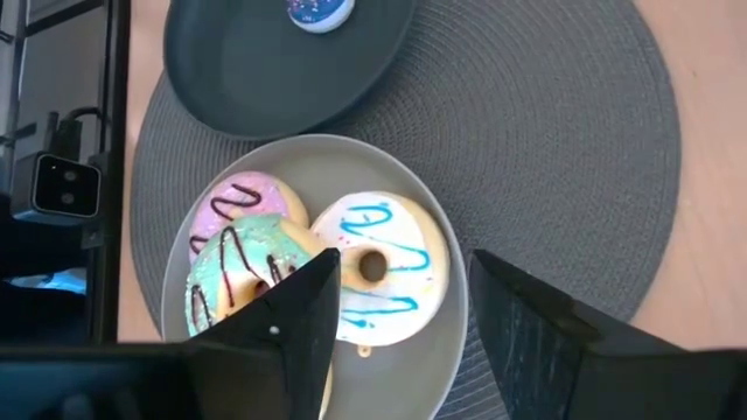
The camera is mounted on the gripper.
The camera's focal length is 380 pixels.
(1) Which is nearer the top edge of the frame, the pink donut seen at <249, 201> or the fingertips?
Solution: The pink donut seen at <249, 201>
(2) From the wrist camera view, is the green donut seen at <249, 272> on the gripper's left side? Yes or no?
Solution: Yes
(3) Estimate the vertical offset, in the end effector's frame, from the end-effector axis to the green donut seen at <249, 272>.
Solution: 3.7 cm down
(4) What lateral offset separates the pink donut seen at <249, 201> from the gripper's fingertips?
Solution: 8.4 cm to the left
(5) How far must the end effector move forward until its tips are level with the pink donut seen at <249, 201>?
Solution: 11.6 cm
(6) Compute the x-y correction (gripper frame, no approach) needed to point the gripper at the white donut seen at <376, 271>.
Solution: 0.9 cm to the left, 4.6 cm down
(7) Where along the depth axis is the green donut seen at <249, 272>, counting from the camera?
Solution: 18.5 cm
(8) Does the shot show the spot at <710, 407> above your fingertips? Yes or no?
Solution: No
